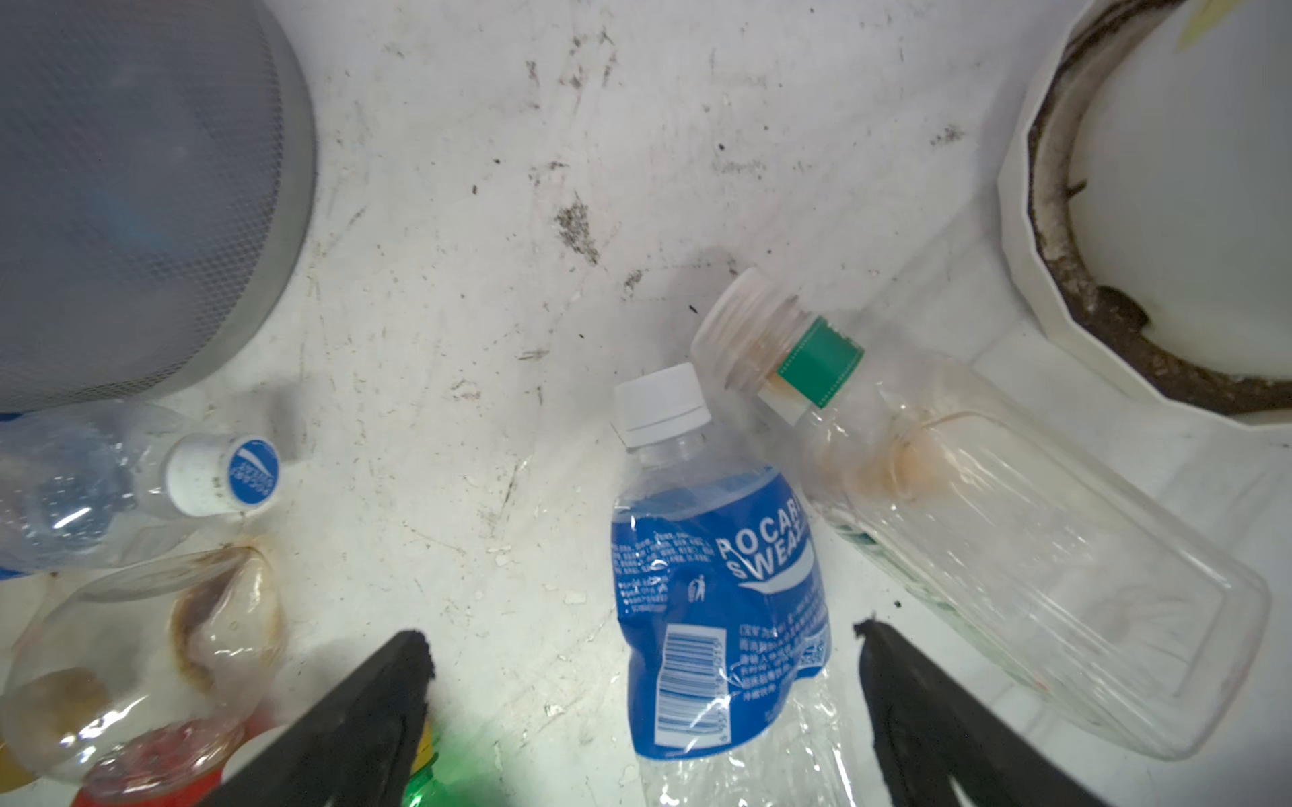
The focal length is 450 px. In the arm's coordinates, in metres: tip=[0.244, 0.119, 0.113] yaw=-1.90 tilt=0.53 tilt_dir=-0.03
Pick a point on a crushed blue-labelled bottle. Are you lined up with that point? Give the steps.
Crushed blue-labelled bottle: at (727, 600)
Spot straight below the gripper: (661, 563)
Offset right in the picture ≈ 0.020 m
Offset up in the picture ≈ -0.007 m
Picture right, in the arm's axes = (cos(yaw), sin(yaw)) = (cos(-1.90), sin(-1.90)) = (-0.323, -0.946)
Picture up, in the arm's axes = (-sin(yaw), cos(yaw)) = (0.946, -0.323)
Move = offset right · picture right + offset up · picture up = 0.020 · (-0.323, -0.946) + (-0.007) · (0.946, -0.323) = (-0.013, -0.017) m
Goal = tip + move = (0.244, 0.119) + (-0.013, -0.017) = (0.231, 0.102) m
Distance to move = √((-0.013)² + (-0.017)²) = 0.021 m
Lined up (within 0.02 m)? 0.021 ≥ 0.02, so no
